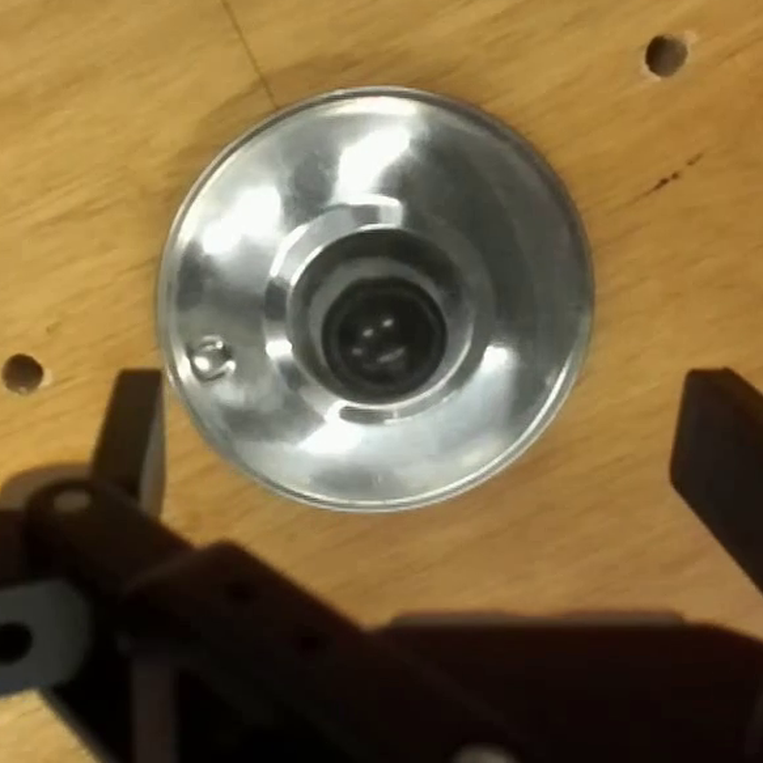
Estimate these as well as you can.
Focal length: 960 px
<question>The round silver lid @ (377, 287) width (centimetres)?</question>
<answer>9.3 centimetres</answer>
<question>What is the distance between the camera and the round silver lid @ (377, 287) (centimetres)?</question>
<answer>18.9 centimetres</answer>
